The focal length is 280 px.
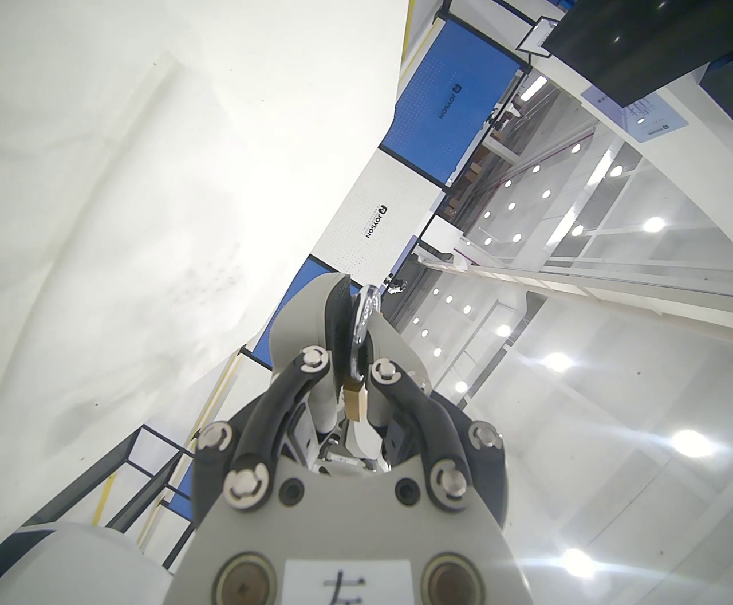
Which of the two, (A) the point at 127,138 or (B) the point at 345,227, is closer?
(A) the point at 127,138

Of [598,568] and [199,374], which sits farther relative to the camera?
[598,568]

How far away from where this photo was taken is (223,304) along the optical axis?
0.339 meters

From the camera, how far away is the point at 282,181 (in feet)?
0.927

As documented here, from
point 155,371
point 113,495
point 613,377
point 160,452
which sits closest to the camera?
point 155,371

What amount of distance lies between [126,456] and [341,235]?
278.4 centimetres

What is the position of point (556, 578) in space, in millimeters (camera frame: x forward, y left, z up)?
(4285, -3531, -4843)

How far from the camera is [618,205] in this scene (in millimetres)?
6137

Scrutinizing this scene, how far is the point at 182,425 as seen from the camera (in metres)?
3.206

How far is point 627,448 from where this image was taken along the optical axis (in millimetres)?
4204

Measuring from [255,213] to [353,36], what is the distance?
0.177m

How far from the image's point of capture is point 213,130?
0.155m

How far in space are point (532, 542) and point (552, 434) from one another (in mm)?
2132

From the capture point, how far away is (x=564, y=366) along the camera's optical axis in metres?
6.014

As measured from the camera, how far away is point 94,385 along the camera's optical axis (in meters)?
0.196

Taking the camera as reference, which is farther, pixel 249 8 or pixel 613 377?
pixel 613 377

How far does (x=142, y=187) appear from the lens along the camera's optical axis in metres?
0.135

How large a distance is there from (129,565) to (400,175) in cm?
328.8

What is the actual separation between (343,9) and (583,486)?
701.7 cm

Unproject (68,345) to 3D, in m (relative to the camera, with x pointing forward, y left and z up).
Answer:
(0.150, 0.169, -0.025)

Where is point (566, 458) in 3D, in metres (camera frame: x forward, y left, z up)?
(5.156, -4.155, -3.066)

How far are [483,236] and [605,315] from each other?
603.6 cm

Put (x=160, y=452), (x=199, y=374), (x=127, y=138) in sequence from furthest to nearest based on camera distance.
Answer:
(x=160, y=452) > (x=199, y=374) > (x=127, y=138)
